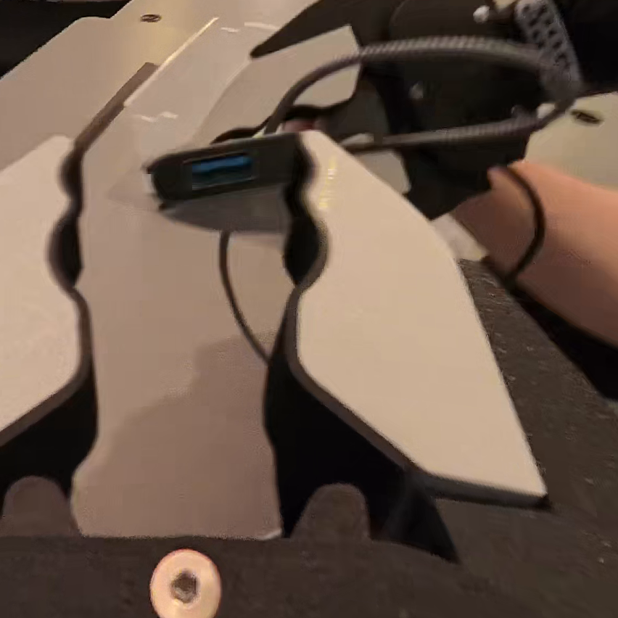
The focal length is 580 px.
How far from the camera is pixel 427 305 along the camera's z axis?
0.090m

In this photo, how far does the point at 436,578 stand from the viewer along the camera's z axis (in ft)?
0.196

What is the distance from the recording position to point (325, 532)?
0.064m

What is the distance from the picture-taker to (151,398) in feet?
1.307

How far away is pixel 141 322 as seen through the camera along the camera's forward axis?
437 millimetres

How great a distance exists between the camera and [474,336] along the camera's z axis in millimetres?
87

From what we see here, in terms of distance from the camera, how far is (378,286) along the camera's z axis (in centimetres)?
9.1

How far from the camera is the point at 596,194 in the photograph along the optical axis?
0.405 metres

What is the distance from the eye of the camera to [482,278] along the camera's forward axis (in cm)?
9.7
